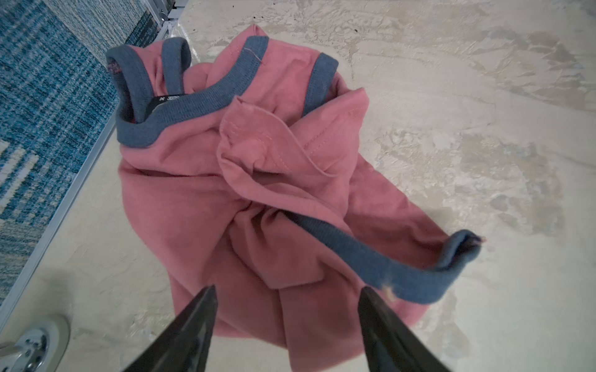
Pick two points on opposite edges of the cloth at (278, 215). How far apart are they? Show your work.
Real size ~ 24.5 cm
Endpoints: (178, 39), (357, 354)
Apparent size = sqrt((357 - 178)**2 + (354 - 39)**2) = 362 px
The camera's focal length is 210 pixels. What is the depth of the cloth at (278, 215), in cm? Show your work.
Depth = focal length * real size / apparent size = 210 * 24.5 / 362 = 14.2 cm
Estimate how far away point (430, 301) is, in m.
0.125
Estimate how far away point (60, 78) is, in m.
0.247
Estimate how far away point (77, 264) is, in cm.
18.2
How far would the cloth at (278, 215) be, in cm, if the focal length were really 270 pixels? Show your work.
Depth = focal length * real size / apparent size = 270 * 24.5 / 362 = 18.3 cm
